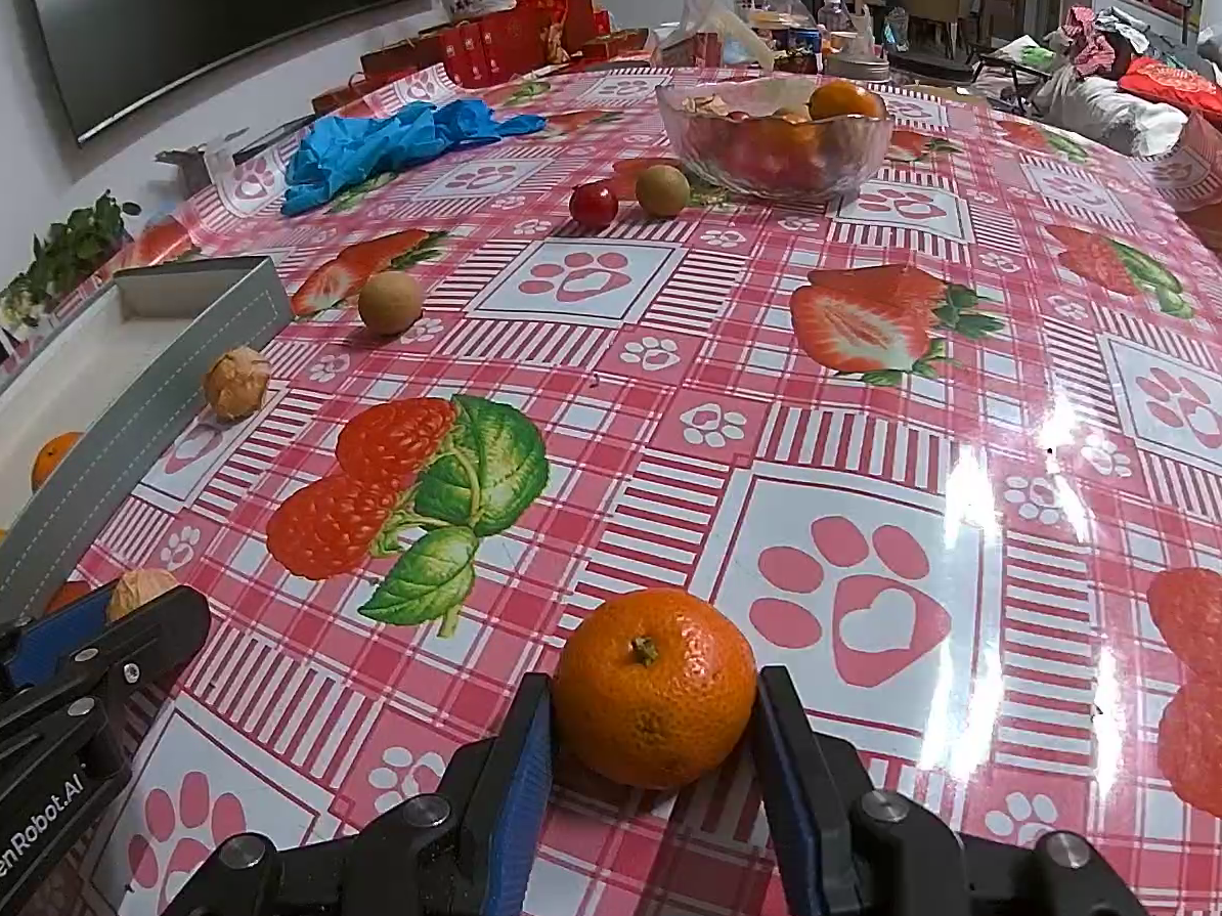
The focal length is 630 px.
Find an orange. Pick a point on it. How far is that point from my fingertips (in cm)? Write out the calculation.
Where the fingertips would meet: at (656, 707), depth ≈ 12.9 cm
Orange: at (658, 677), depth ≈ 10.3 cm
Ahead = object depth - fingertip depth = 10.3 - 12.9 = -2.6 cm
Right of the fingertips ≈ 0.0 cm
Down from the fingertips ≈ -1.3 cm
Distance = √(ahead² + right² + down²) = √((-2.6)² + 0.0² + (-1.3)²) = 2.9 cm
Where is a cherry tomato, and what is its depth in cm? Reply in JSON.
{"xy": [591, 201], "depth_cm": 26.3}
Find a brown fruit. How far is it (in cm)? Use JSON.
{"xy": [391, 298], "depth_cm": 22.0}
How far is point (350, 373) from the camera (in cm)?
21.9
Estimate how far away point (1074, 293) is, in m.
0.222
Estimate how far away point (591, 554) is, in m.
0.156
